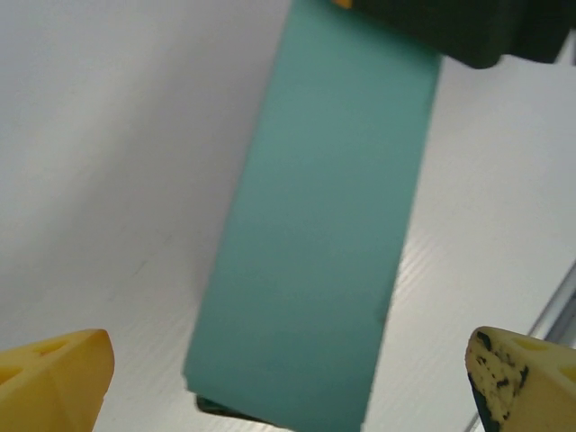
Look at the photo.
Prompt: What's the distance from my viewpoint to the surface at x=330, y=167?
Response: The camera is 8.8 centimeters from the surface at x=330, y=167.

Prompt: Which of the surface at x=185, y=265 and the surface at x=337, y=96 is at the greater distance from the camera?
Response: The surface at x=185, y=265, by depth.

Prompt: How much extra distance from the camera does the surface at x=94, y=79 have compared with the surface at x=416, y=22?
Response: 8.8 centimeters behind.

